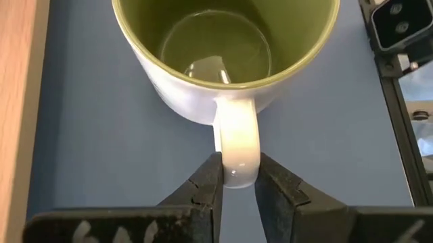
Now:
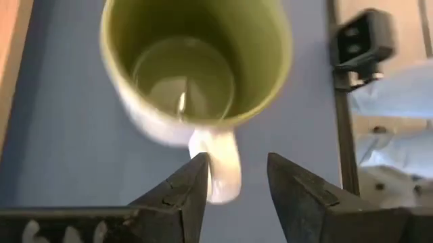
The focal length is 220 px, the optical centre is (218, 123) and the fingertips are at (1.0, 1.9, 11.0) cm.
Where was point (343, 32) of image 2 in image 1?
[387, 8]
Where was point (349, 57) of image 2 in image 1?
[397, 38]
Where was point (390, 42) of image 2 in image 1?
out of view
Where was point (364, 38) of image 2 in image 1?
[412, 13]
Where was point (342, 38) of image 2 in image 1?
[386, 17]
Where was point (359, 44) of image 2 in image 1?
[406, 21]
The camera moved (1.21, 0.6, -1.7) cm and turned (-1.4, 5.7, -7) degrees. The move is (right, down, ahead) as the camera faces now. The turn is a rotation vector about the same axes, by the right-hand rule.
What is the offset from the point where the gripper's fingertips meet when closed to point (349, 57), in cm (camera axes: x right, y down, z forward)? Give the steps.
In image 1: (397, 38)
Lens distortion: small
With the camera's turn undone = (397, 38) rotated by (1.4, -5.7, 7) degrees = (373, 58)
Parallax in x = 373 - 349 = 24 px
Pixels from centre = 373 - 218 = 155 px
Depth = (focal length * move right - pixels from centre * move ahead) / parallax = (220 * 1.21 - 155 * (-1.7)) / 24 = (266.2 - (-263.5)) / 24 = 529.7 / 24 = 22.1 cm
Right of the camera ~ 13.3 cm
Down from the camera ~ -6.8 cm
From the fingertips = (right, down, depth) - fingertips = (13.3, -6.8, 22.1) - (1.0, 1.9, 11.0) = (12.3, -8.7, 11.1) cm
Between the fingers? no
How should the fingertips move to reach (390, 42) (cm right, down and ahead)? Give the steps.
In image 1: out of view, so can't triangulate
Depth by eye ~ 20.3 cm
Right of the camera ~ 16.2 cm
Down from the camera ~ -7.6 cm
From the fingertips = (right, down, depth) - fingertips = (16.2, -7.6, 20.3) - (1.0, 1.9, 11.0) = (15.2, -9.5, 9.3) cm
Between the fingers? no
